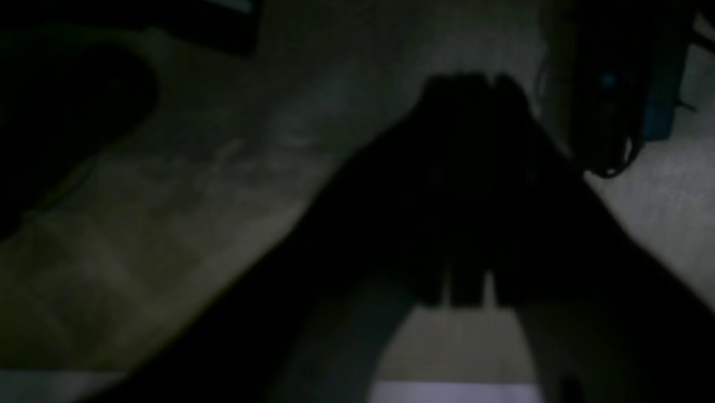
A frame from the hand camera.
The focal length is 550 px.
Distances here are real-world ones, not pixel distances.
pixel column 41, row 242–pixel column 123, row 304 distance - 16.7 centimeters
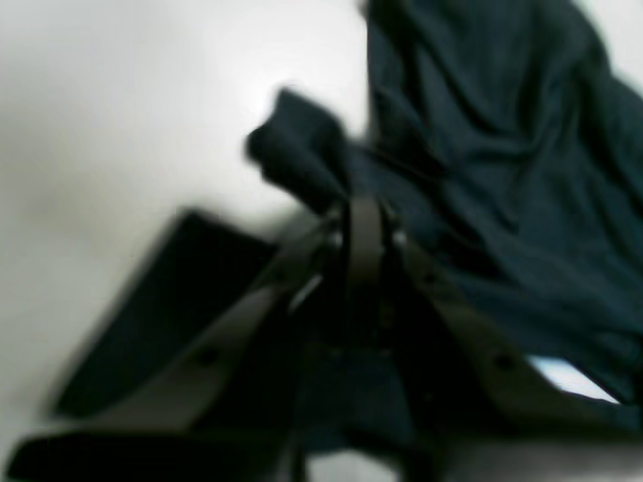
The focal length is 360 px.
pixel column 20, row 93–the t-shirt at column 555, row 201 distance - 30.2 centimeters
